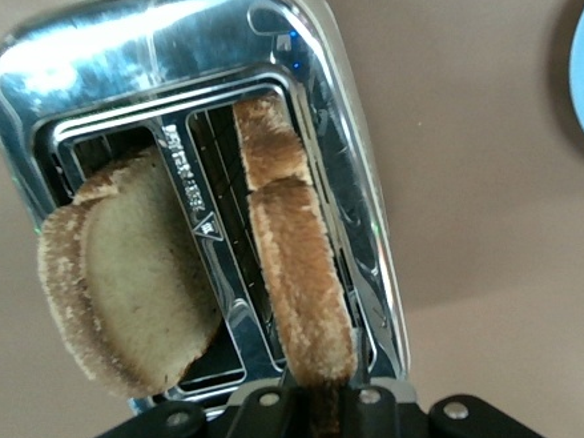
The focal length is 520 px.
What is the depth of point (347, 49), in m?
0.39
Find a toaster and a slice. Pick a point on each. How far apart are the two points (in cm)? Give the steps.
Toaster: pixel (143, 63), depth ≈ 21.1 cm
Slice: pixel (131, 300), depth ≈ 21.5 cm
Difference in the image plane ≈ 9.9 cm
Depth difference = 21.5 - 21.1 = 0.4 cm
Straight-line distance = √(difference in the image plane² + depth difference²) = √(9.9² + 0.4²) = 9.9 cm
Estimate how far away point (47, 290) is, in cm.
19.5
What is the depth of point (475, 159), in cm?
42.5
